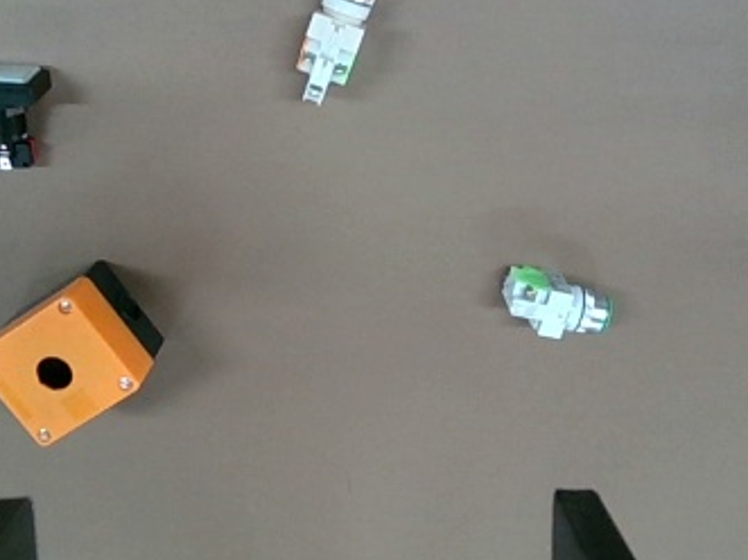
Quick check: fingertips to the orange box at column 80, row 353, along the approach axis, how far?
34.4 centimeters
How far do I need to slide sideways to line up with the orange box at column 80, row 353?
15.2 centimeters left
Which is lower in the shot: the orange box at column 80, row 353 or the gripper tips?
the gripper tips
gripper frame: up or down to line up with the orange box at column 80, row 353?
down
